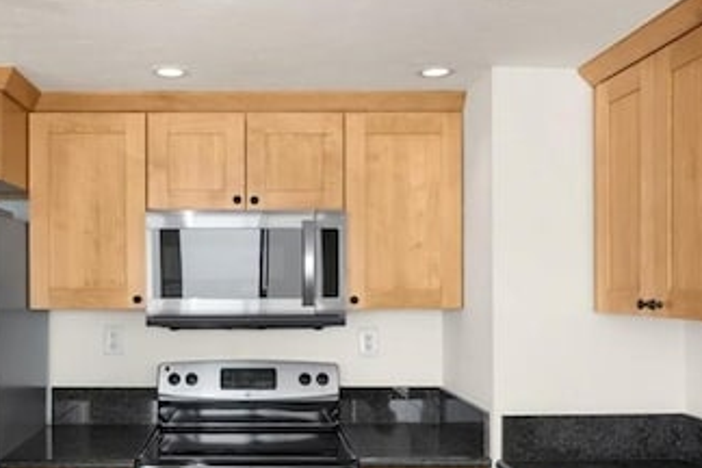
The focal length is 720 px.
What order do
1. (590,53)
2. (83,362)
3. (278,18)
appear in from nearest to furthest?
(278,18) < (590,53) < (83,362)

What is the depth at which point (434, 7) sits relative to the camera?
212cm

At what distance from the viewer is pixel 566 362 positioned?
2670mm

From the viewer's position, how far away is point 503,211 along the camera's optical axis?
8.76ft

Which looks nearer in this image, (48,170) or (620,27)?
(620,27)

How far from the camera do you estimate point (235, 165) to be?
288 centimetres

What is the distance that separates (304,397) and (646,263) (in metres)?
1.38

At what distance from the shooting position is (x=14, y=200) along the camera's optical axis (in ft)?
9.45

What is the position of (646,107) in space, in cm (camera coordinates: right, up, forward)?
(89, 38, 240)

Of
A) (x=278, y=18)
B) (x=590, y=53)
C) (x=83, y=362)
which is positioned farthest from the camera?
(x=83, y=362)

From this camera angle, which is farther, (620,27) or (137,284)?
(137,284)

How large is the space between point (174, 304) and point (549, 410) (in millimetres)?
1434

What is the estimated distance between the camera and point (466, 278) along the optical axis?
2.95 meters

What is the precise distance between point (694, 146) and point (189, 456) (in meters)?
1.86

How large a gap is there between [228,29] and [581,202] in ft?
4.55

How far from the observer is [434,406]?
3.22 meters

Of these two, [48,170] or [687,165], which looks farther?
[48,170]

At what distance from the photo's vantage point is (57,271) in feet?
9.02

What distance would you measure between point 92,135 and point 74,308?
27.8 inches

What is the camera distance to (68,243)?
2.77 meters

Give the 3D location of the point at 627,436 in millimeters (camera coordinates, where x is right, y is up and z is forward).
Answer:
(971, -732, 2673)

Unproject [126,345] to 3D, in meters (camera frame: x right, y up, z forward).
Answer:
(-1.00, -0.50, 3.07)

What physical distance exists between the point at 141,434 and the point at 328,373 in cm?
83
